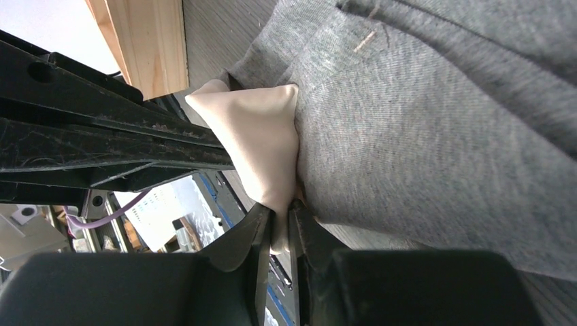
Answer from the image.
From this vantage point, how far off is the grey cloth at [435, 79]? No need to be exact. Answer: Roughly 8 cm.
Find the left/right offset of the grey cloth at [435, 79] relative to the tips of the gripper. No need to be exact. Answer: Right 4 cm.
